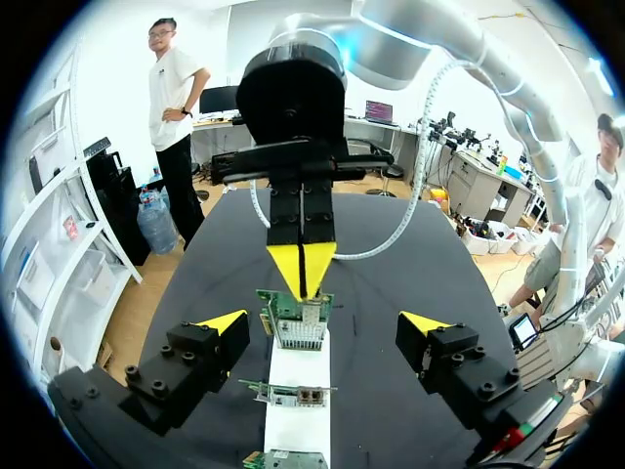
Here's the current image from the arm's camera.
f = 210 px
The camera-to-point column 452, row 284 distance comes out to 36.5 cm.
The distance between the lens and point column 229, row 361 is 7.4 cm.
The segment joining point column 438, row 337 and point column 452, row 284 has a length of 37.9 cm.
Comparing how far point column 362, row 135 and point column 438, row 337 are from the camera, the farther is point column 362, row 135.
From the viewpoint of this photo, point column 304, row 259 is 13.2 cm away.
